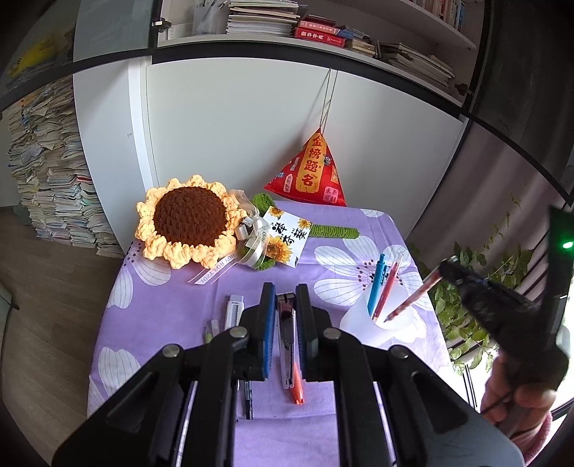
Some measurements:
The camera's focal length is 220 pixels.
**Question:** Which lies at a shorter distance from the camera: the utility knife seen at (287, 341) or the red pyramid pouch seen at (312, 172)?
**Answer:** The utility knife is closer.

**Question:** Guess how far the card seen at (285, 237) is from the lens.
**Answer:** 38.5 centimeters.

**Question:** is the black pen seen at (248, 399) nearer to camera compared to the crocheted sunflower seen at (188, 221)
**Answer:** Yes

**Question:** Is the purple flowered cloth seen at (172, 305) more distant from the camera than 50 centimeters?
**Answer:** No

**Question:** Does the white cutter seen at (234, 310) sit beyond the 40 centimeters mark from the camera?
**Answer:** No

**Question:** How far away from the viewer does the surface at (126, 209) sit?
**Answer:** 62.4 centimeters.

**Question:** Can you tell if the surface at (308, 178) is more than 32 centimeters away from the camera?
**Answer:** Yes

